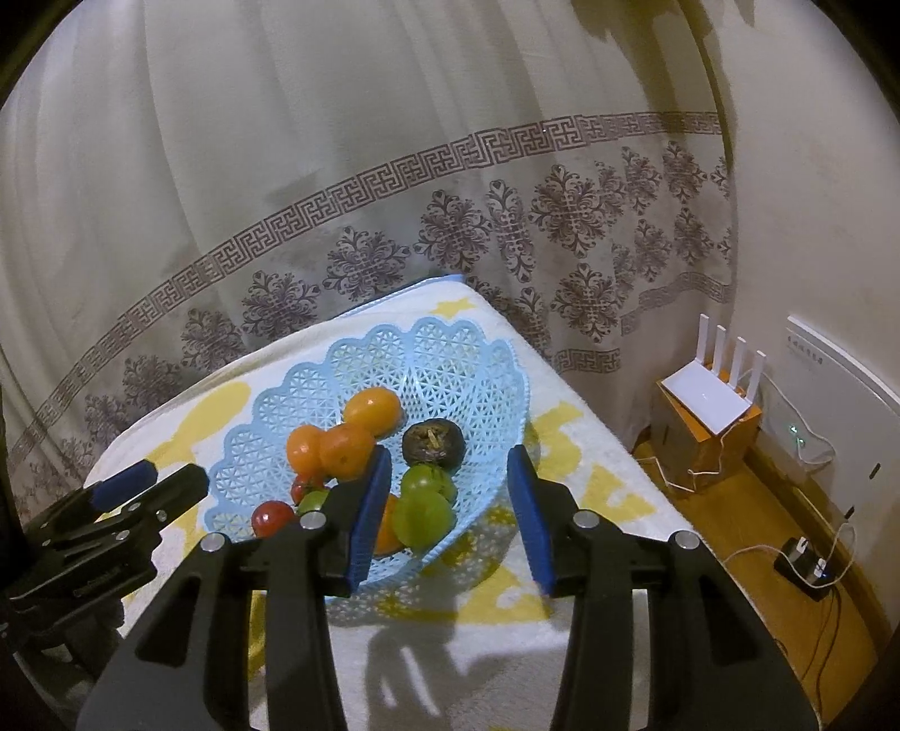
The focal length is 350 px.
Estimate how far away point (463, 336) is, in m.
0.240
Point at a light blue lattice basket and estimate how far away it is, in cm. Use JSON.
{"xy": [442, 369], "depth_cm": 25.7}
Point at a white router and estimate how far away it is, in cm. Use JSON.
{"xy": [714, 399], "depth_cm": 65.4}
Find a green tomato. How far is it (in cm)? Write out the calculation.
Location: (432, 478)
Edge pixels: (402, 477), (456, 487)
Size in the image = √((456 - 402)² + (487 - 477)²) = 55 px
Actual size ≈ 2.9 cm
Depth = focal length × actual size / size in the image = 350 × 2.9 / 55 = 18.5 cm
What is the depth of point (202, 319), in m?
0.487
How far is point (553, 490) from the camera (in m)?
0.091
